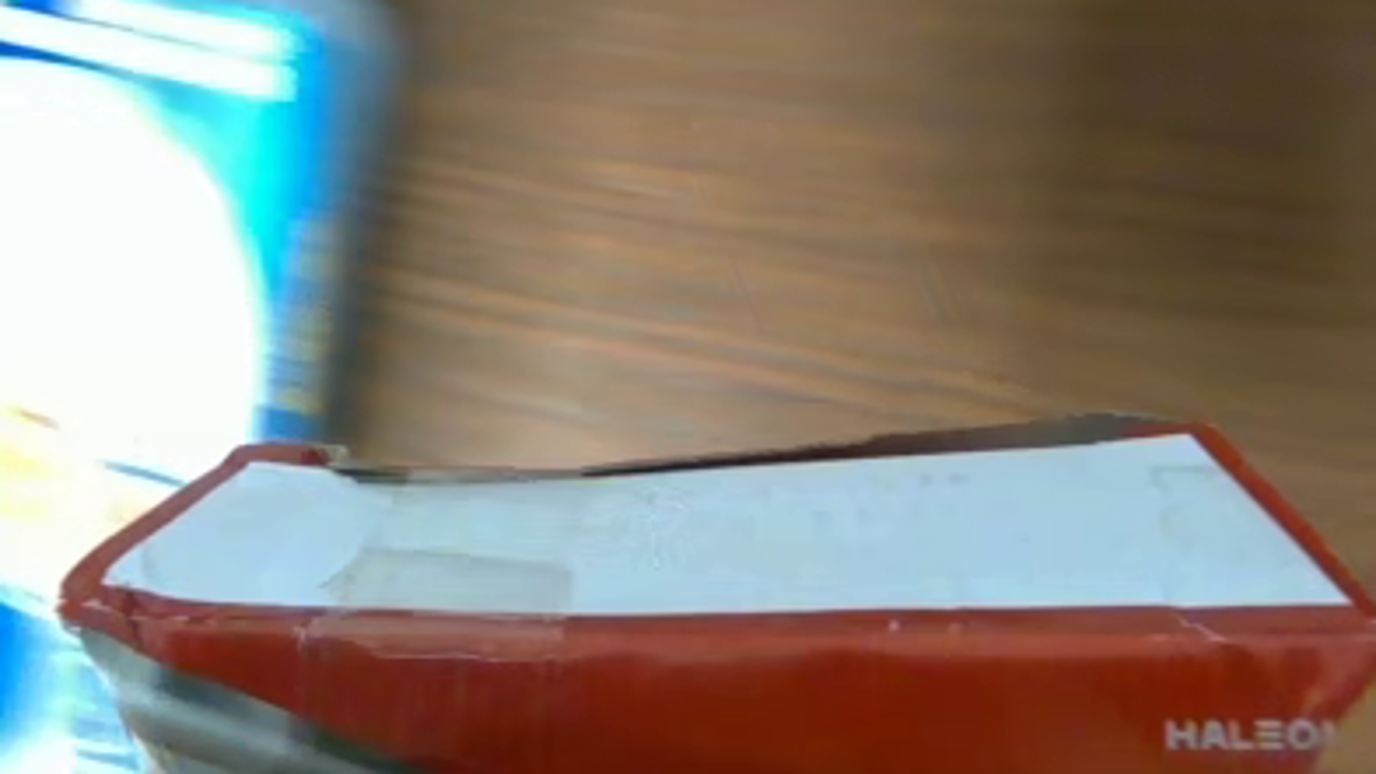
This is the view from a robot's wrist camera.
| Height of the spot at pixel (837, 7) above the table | 0 inches |
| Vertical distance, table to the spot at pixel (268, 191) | 1 inch |
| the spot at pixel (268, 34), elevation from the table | 1 inch |
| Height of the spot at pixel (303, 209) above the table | 1 inch |
